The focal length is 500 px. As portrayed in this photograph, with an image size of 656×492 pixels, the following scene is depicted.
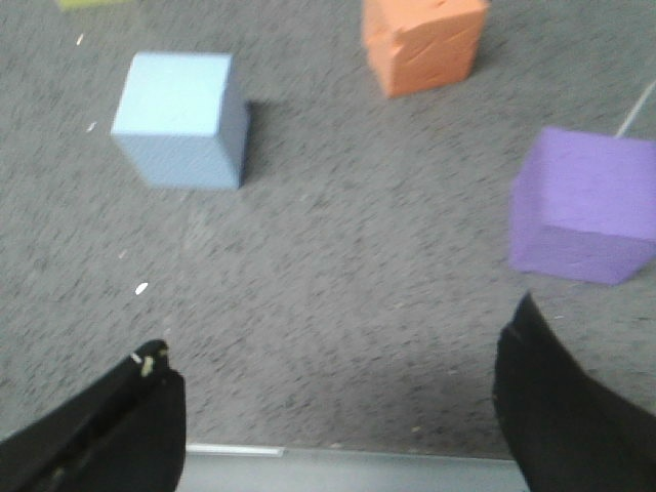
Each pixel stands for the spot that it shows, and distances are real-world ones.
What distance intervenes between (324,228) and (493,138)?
129 millimetres

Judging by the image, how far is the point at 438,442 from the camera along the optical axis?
0.256 metres

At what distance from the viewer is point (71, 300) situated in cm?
29.9

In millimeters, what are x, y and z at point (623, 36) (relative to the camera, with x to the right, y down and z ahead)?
(219, -145, 373)

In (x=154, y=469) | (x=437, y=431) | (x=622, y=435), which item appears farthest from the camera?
(x=437, y=431)

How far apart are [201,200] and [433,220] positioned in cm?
14.8

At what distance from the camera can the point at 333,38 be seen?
38.5 cm

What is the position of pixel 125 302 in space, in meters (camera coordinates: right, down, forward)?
(-0.117, 0.040, 0.297)

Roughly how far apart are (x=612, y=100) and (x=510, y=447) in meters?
0.316

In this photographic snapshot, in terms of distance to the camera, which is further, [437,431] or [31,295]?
[31,295]

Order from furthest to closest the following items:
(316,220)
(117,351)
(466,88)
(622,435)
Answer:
1. (466,88)
2. (316,220)
3. (117,351)
4. (622,435)

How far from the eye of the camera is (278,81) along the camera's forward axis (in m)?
0.367

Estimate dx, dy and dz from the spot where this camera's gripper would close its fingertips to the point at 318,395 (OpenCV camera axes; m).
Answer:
(-0.007, 0.054, 0.152)

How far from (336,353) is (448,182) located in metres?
0.130

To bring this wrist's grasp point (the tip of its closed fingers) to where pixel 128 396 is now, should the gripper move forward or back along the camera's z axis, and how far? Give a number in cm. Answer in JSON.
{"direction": "back", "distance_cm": 2.6}

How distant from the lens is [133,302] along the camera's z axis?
0.973 ft

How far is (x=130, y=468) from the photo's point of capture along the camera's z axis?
9.1 cm

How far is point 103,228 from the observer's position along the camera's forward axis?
0.320 m

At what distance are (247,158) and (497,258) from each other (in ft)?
0.564

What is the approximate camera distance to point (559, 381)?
0.088 m

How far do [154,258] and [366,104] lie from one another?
176 millimetres

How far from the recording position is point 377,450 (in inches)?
10.09

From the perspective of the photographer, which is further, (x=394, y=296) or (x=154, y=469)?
(x=394, y=296)

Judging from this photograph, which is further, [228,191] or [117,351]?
[228,191]

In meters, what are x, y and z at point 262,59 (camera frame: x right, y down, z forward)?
(-0.046, -0.130, 0.378)

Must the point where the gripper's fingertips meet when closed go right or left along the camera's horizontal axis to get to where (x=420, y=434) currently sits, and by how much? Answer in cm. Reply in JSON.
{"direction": "right", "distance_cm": 4.6}

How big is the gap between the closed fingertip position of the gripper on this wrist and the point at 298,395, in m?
0.163
